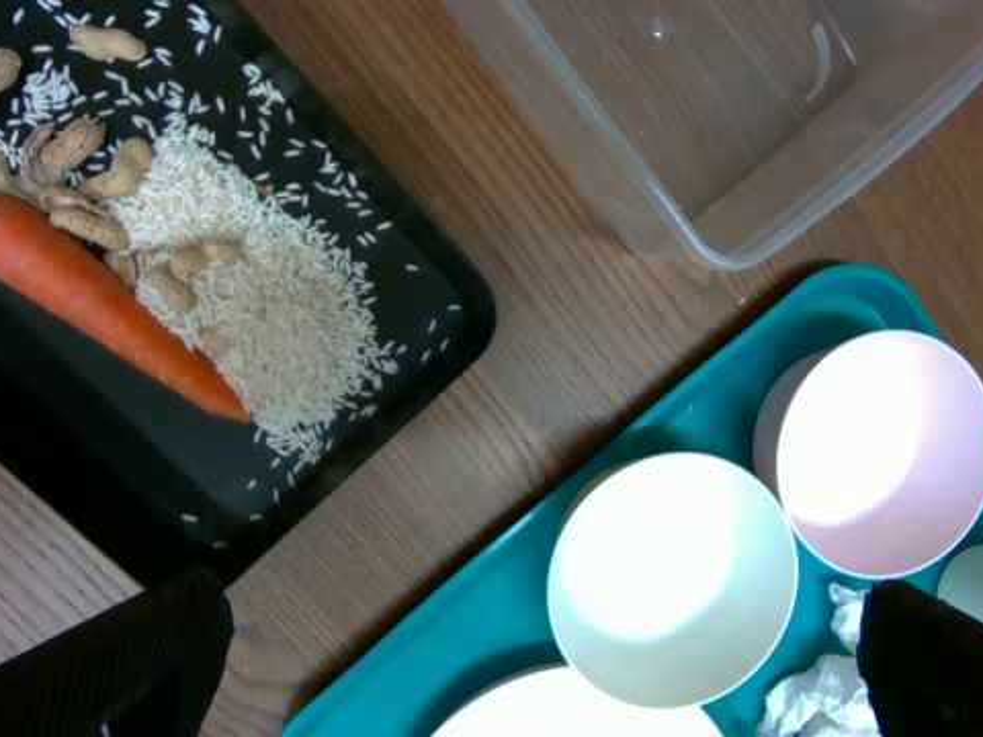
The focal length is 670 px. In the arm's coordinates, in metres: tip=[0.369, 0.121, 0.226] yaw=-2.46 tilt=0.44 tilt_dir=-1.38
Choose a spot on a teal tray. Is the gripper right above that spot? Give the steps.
Teal tray: pixel (469, 637)
Where the gripper would land: (440, 406)
Gap right in the picture ~ 0.013 m
Gap up in the picture ~ -0.115 m
Picture right, in the arm's axes = (cos(yaw), sin(yaw)) = (cos(-2.46), sin(-2.46)) = (-0.777, -0.630)
Picture up, in the arm's axes = (-sin(yaw), cos(yaw)) = (0.630, -0.777)
Move = gap right * picture right + gap up * picture up = 0.013 * (-0.777, -0.630) + (-0.115) * (0.630, -0.777) = (-0.083, 0.081) m
New position = tip + move = (0.369, 0.121) + (-0.083, 0.081) = (0.286, 0.202) m
Distance to move = sqrt((-0.083)**2 + 0.081**2) = 0.116 m
Lined up (within 0.02 m)? 0.116 >= 0.02, so no
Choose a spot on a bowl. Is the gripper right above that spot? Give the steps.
Bowl: pixel (674, 566)
Where the gripper would land: (440, 406)
Gap right in the picture ~ 0.118 m
Gap up in the picture ~ -0.083 m
Picture right, in the arm's axes = (cos(yaw), sin(yaw)) = (cos(-2.46), sin(-2.46)) = (-0.777, -0.630)
Picture up, in the arm's axes = (-sin(yaw), cos(yaw)) = (0.630, -0.777)
Move = gap right * picture right + gap up * picture up = 0.118 * (-0.777, -0.630) + (-0.083) * (0.630, -0.777) = (-0.144, -0.010) m
New position = tip + move = (0.369, 0.121) + (-0.144, -0.010) = (0.225, 0.111) m
Distance to move = sqrt((-0.144)**2 + (-0.010)**2) = 0.144 m
Lined up (within 0.02 m)? 0.144 >= 0.02, so no
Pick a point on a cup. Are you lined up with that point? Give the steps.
Cup: pixel (875, 430)
Where the gripper would land: (440, 406)
Gap right in the picture ~ 0.222 m
Gap up in the picture ~ -0.013 m
Picture right, in the arm's axes = (cos(yaw), sin(yaw)) = (cos(-2.46), sin(-2.46)) = (-0.777, -0.630)
Picture up, in the arm's axes = (-sin(yaw), cos(yaw)) = (0.630, -0.777)
Move = gap right * picture right + gap up * picture up = 0.222 * (-0.777, -0.630) + (-0.013) * (0.630, -0.777) = (-0.181, -0.130) m
New position = tip + move = (0.369, 0.121) + (-0.181, -0.130) = (0.188, -0.009) m
Distance to move = sqrt((-0.181)**2 + (-0.130)**2) = 0.223 m
Lined up (within 0.02 m)? 0.223 >= 0.02, so no
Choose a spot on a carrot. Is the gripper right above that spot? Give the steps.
Carrot: pixel (27, 254)
Where the gripper would land: (440, 406)
Gap right in the picture ~ -0.162 m
Gap up in the picture ~ 0.065 m
Picture right, in the arm's axes = (cos(yaw), sin(yaw)) = (cos(-2.46), sin(-2.46)) = (-0.777, -0.630)
Picture up, in the arm's axes = (-sin(yaw), cos(yaw)) = (0.630, -0.777)
Move = gap right * picture right + gap up * picture up = -0.162 * (-0.777, -0.630) + 0.065 * (0.630, -0.777) = (0.167, 0.052) m
New position = tip + move = (0.369, 0.121) + (0.167, 0.052) = (0.536, 0.173) m
Distance to move = sqrt(0.167**2 + 0.052**2) = 0.175 m
Lined up (within 0.02 m)? 0.175 >= 0.02, so no
